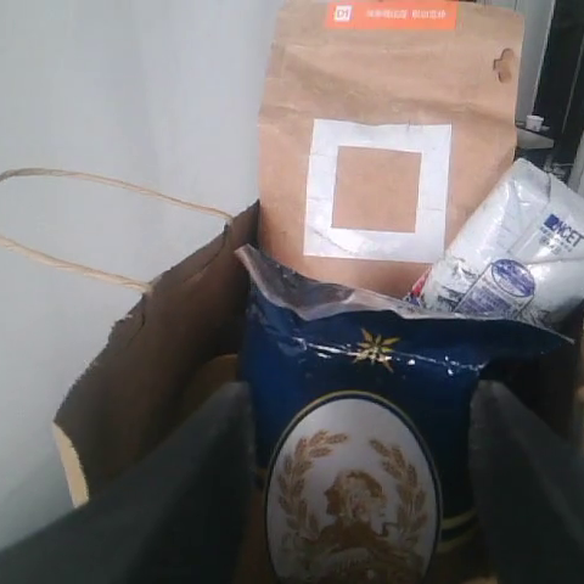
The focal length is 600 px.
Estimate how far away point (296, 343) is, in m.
0.171
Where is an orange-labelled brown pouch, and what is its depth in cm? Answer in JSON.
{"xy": [387, 135], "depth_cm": 28.4}
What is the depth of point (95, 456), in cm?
16.7
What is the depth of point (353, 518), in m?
0.170
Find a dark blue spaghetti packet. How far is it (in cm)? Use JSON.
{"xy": [357, 366], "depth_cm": 16.7}
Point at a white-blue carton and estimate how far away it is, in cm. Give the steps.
Position in the image: (521, 256)
Endpoints: (465, 225), (571, 308)
Apparent size = √((571 − 465)² + (308 − 225)²) = 135 px
True size ≈ 4.6 cm
Depth = focal length × true size ÷ apparent size = 600 × 4.6 ÷ 135 = 20.4 cm
